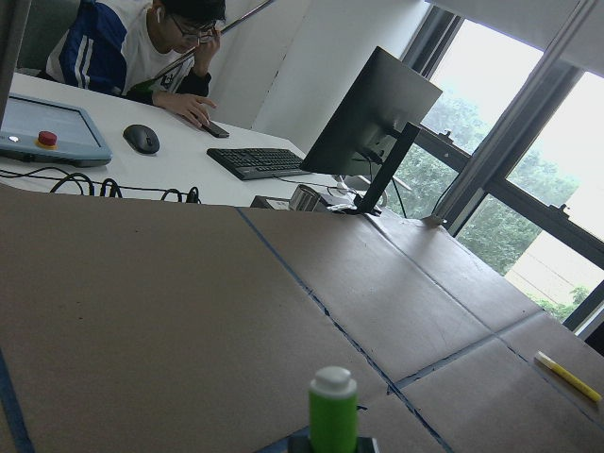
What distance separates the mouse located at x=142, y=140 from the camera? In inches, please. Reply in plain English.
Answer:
40.1 inches.
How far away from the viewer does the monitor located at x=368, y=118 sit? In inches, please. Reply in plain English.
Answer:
42.3 inches.
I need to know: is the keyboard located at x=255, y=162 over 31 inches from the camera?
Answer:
Yes.
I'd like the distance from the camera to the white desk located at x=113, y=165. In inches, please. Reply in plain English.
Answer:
Roughly 35.2 inches.
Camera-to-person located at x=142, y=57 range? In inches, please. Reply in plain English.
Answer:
Roughly 50.6 inches from the viewpoint.
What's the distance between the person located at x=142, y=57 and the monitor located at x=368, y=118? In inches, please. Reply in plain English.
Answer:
~27.8 inches
